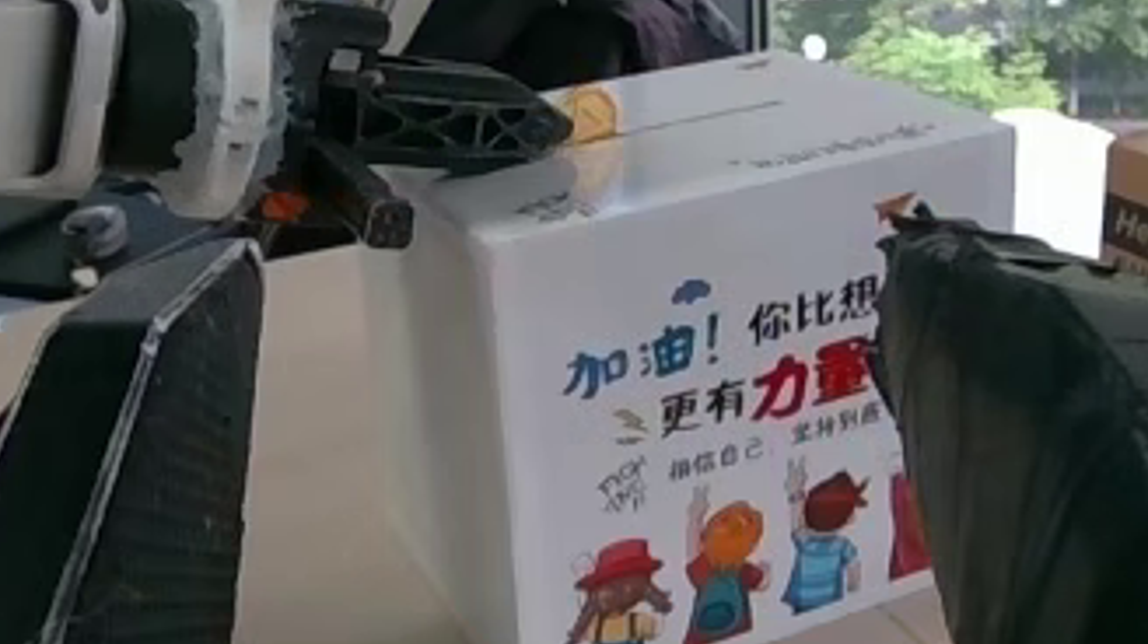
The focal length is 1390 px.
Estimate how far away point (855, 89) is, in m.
0.430
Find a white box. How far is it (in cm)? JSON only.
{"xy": [621, 323], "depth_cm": 36.1}
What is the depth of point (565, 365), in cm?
35.8
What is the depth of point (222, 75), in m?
0.350
